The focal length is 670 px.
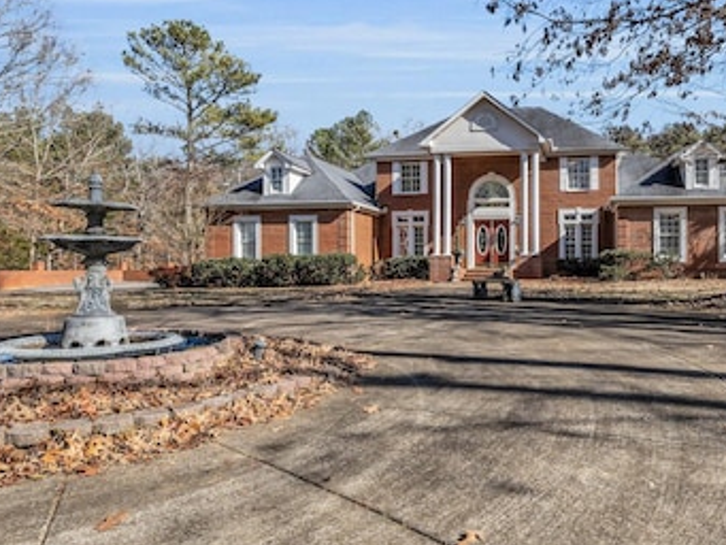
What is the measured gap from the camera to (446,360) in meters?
6.77

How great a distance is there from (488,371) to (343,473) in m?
2.78

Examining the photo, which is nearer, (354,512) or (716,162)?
(354,512)

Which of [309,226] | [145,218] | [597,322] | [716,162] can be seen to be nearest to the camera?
[597,322]

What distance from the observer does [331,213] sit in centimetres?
2761

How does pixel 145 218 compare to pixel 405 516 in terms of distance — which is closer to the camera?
pixel 405 516

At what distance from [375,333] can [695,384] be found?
4925mm

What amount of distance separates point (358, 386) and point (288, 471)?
2047 mm

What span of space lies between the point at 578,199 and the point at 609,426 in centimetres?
2306

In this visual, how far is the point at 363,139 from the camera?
58148 mm

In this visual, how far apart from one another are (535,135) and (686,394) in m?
21.7

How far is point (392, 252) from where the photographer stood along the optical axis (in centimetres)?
2909

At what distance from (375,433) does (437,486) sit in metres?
1.06

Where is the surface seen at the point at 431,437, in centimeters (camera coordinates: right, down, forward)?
(44, 102, 413)

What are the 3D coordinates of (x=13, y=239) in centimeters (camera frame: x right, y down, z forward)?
(-1765, -172, 3842)

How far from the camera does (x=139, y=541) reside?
2998 mm

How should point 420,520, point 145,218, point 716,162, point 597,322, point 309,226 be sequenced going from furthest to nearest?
1. point 145,218
2. point 309,226
3. point 716,162
4. point 597,322
5. point 420,520

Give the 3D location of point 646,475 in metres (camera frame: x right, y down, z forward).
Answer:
(1.43, 1.03, 3.19)

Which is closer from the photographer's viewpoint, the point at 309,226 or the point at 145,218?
the point at 309,226

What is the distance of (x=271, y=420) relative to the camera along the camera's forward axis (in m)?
4.81

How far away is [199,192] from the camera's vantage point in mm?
38678

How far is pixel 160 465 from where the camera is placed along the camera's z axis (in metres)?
4.00

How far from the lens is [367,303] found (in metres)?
15.6
